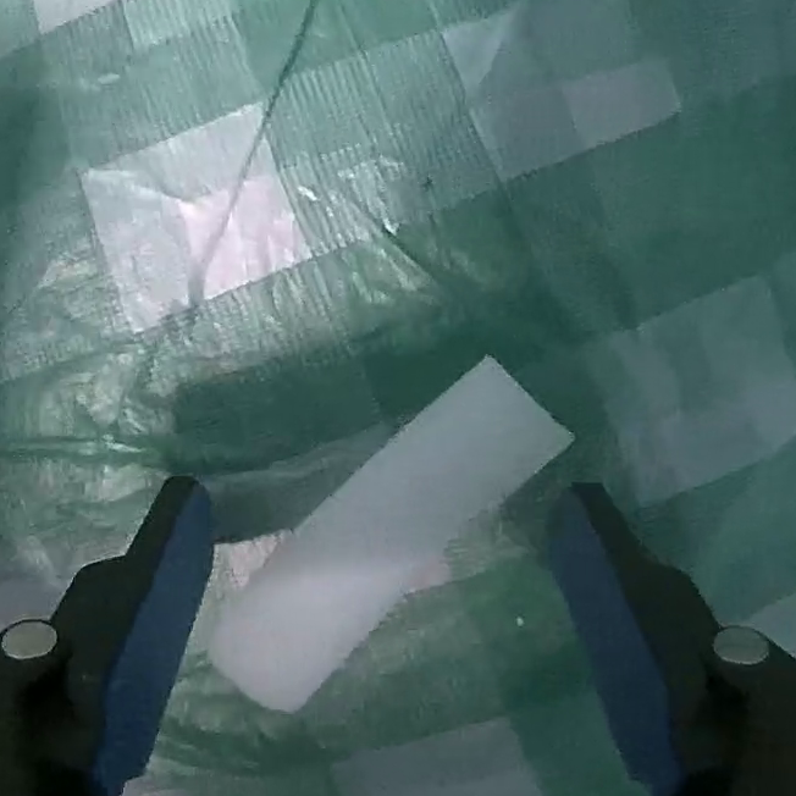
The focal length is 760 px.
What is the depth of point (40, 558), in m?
0.127
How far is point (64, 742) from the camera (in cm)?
6.3
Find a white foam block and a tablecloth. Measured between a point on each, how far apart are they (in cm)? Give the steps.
White foam block: pixel (397, 545), depth: about 11.1 cm
Tablecloth: pixel (774, 128), depth: about 11.7 cm
Gap across the image: about 9.5 cm
Depth gap = 11.7 - 11.1 = 0.6 cm
Straight-line distance = sqrt(gap across the image^2 + depth gap^2) = sqrt(9.5^2 + 0.6^2) = 9.5 cm
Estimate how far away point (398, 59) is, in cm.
12.2
